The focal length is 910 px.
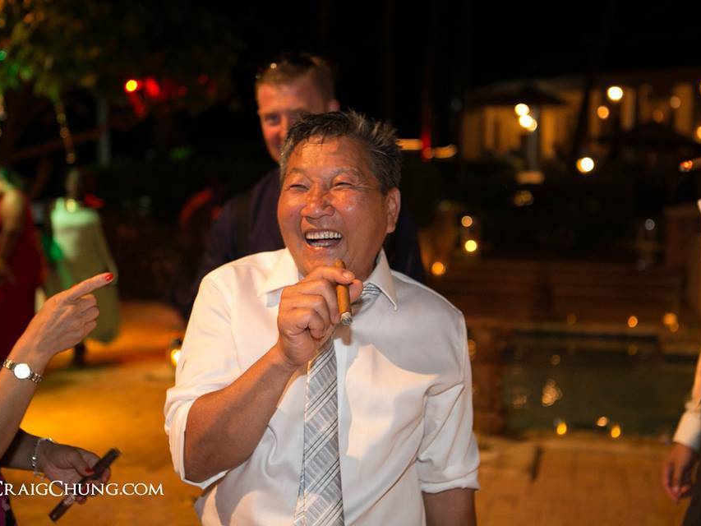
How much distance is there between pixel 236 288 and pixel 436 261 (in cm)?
1285

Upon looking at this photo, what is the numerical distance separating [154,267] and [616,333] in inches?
276

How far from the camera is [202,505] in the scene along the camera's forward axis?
7.77ft

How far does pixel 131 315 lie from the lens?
41.2ft

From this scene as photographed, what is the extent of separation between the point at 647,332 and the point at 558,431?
160 inches

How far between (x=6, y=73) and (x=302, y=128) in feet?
25.5

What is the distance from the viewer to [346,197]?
2277mm

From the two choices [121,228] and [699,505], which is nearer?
[699,505]

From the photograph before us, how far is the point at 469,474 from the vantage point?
7.88 feet

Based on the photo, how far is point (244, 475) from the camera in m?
2.22

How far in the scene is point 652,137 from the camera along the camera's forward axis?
18.8m

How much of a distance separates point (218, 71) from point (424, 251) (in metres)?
4.84

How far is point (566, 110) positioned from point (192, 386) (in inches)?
1294

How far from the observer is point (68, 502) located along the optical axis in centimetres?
243

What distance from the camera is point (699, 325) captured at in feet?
38.4

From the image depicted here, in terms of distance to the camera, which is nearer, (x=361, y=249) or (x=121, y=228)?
(x=361, y=249)

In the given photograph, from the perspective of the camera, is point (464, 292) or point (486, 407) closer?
point (486, 407)

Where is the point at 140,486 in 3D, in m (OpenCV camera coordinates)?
(-1.29, 1.38, 5.61)

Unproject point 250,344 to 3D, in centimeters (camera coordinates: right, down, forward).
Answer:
(-25, 20, 225)

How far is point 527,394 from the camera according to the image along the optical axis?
9.04m

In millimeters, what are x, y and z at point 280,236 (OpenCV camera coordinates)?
(-254, -97, 3302)

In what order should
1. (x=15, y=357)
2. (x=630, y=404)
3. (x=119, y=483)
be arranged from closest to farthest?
(x=15, y=357) < (x=119, y=483) < (x=630, y=404)

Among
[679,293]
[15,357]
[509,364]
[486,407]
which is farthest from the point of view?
[679,293]
